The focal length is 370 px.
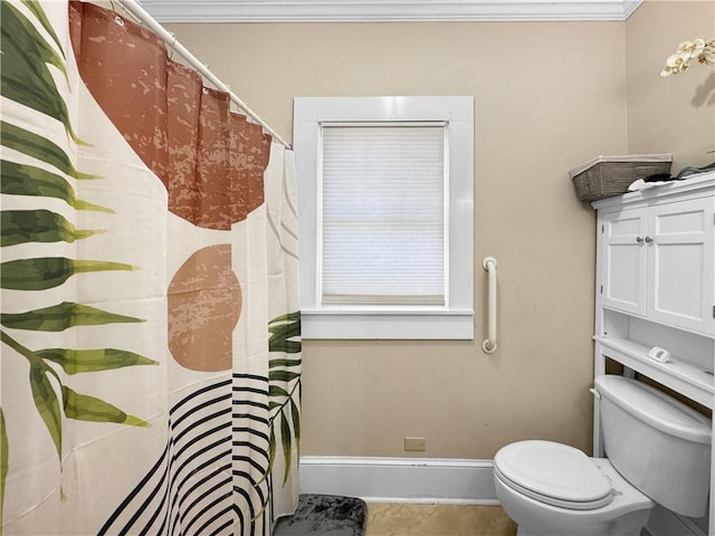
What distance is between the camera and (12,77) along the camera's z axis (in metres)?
0.55

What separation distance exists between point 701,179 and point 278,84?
178 cm

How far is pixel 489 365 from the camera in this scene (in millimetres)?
1848

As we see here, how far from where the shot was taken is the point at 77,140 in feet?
2.25

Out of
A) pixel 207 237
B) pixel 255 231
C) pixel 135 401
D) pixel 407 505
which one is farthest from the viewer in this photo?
pixel 407 505

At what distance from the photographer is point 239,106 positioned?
1206 millimetres

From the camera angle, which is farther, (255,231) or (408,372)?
(408,372)

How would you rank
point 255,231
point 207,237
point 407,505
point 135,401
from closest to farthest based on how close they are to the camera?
point 135,401 < point 207,237 < point 255,231 < point 407,505

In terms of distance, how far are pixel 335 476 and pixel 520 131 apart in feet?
6.50

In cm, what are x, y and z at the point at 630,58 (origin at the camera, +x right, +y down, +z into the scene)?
(132, -101, 176)

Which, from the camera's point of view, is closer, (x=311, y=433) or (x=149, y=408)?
(x=149, y=408)

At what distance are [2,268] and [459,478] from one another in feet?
6.48

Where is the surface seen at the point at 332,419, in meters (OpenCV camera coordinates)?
(-0.13, 0.78, 1.89)

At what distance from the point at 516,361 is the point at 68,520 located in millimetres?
1772

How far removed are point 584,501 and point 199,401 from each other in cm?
132

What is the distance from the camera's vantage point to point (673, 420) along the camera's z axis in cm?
125

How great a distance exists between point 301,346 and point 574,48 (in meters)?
1.99

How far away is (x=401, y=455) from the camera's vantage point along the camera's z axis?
1873 mm

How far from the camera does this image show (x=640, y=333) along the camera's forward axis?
1.65 meters

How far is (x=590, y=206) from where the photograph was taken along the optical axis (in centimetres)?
180

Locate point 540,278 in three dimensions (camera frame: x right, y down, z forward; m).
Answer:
(0.92, 0.05, 1.83)

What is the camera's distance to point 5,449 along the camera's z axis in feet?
1.79

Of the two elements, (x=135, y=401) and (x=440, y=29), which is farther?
(x=440, y=29)
